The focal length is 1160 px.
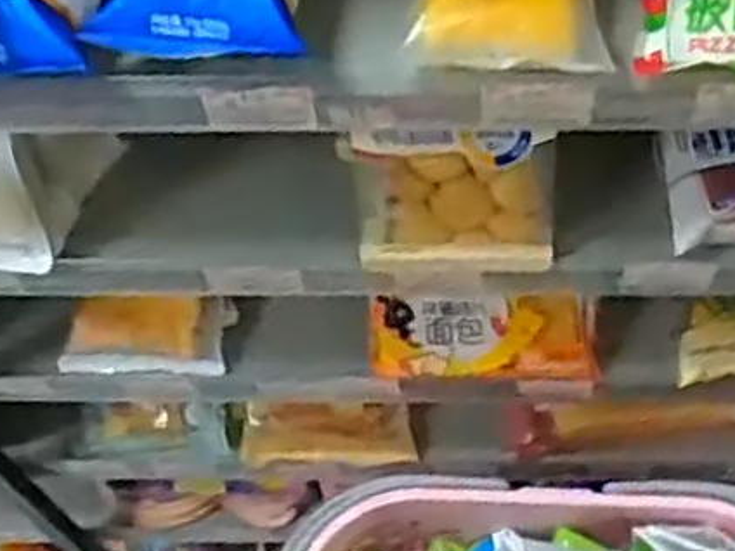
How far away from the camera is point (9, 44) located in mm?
571

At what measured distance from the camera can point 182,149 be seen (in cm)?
81.3

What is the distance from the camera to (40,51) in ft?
1.873

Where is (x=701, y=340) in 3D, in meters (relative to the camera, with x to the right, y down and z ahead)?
(0.244, 0.047, 0.831)

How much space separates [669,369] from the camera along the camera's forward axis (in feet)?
2.705

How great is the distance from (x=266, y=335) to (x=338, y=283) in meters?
0.181

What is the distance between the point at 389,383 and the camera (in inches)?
34.80

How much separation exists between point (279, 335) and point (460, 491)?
184 millimetres

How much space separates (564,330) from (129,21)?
0.415m

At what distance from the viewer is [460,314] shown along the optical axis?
2.789 feet

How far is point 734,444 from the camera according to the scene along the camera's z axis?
99.9 cm

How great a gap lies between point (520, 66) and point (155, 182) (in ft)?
1.135

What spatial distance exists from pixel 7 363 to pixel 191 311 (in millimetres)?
156

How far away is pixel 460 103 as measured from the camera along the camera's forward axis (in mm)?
578

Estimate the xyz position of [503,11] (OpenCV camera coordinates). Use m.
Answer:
(0.067, -0.128, 0.562)

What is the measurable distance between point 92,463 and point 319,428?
0.221 meters

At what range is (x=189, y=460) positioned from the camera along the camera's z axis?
1074 millimetres

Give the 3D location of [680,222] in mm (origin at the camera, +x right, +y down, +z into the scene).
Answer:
(191, -32, 695)
